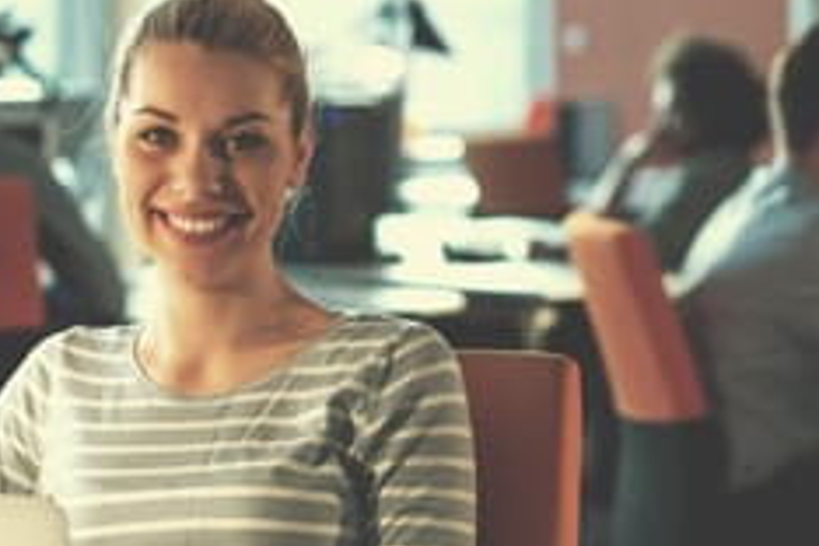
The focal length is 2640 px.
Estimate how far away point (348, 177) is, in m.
5.766
